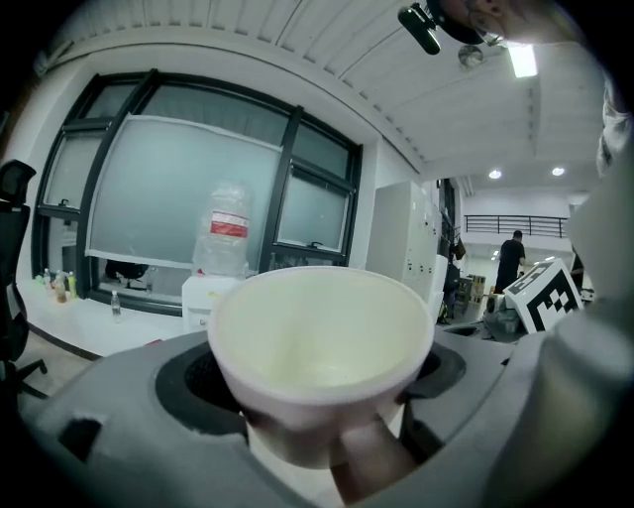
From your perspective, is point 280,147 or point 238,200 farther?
point 280,147

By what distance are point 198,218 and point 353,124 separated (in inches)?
74.08

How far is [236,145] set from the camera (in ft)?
3.486

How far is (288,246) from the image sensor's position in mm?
1353

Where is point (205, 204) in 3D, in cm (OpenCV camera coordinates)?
(-50.8, -22.6, 57.6)

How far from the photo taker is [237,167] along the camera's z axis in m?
1.102

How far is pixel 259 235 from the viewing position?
1278 millimetres

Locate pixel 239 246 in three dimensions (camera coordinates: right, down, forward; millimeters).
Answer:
(-375, -38, 678)

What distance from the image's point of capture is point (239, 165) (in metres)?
1.109

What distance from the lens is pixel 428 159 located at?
6.412 ft

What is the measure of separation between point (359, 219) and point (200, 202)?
1.568 m

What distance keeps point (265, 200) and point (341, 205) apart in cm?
87.8

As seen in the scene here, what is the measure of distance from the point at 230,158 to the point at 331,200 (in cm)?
110.1

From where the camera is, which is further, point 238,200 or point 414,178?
point 414,178

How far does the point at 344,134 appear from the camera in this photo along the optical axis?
1601 mm

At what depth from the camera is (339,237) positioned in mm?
1753

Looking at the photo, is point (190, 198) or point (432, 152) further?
point (432, 152)

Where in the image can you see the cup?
[322, 341]
